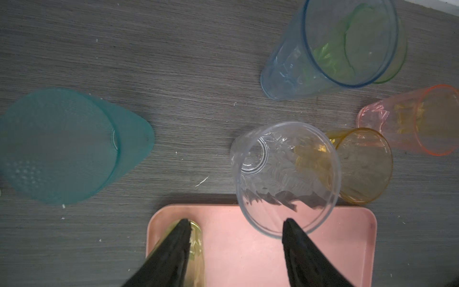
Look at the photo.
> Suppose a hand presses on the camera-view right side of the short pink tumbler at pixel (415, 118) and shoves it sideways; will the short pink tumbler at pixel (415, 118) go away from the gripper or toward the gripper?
Toward the gripper.
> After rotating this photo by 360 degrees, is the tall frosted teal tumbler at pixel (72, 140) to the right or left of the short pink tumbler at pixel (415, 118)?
Left.
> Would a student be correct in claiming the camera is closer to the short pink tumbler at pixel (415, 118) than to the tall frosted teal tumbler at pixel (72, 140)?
No.
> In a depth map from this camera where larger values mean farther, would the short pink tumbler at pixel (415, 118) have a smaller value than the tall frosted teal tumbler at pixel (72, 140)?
No.
